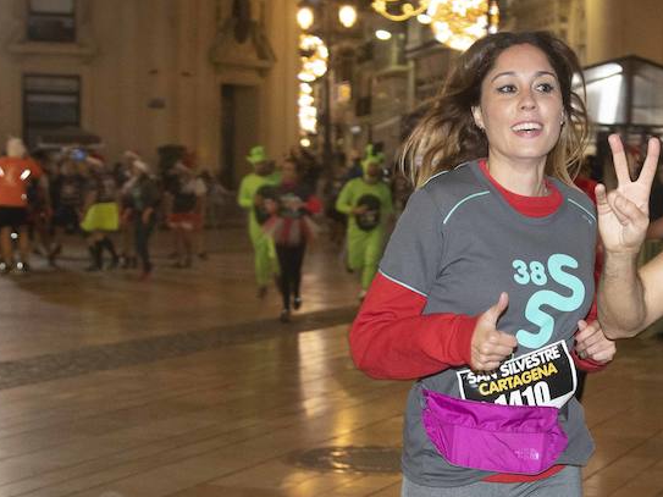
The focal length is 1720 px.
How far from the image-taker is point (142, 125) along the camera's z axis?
160ft

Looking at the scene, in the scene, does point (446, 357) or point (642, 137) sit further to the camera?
point (642, 137)

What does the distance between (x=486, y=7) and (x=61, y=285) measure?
6.94 m

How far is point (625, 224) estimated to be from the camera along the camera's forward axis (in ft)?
11.1

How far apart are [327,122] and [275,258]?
49.3 metres

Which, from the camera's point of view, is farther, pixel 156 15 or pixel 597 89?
pixel 156 15

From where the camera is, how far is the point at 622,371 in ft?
47.5

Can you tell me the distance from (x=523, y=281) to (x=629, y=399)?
8.97 m

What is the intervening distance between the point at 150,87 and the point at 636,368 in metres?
35.4

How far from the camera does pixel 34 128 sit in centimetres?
4827

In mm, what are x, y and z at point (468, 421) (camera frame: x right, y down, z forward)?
(310, 393, 3867)

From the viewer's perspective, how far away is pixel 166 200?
28959 millimetres

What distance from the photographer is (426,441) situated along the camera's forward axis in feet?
13.1

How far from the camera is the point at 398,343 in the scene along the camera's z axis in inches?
150

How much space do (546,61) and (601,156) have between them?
675 inches

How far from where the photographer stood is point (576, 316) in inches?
154

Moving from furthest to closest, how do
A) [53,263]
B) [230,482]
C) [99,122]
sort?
[99,122] → [53,263] → [230,482]

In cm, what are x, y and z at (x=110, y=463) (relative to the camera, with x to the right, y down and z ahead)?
(-125, 122, 981)

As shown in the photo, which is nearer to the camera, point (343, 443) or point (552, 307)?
point (552, 307)

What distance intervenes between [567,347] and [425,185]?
52cm

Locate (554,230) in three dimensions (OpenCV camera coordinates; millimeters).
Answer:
(516, -43, 3942)

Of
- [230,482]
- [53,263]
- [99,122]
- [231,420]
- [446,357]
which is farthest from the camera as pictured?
[99,122]

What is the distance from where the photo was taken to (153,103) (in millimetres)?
48521
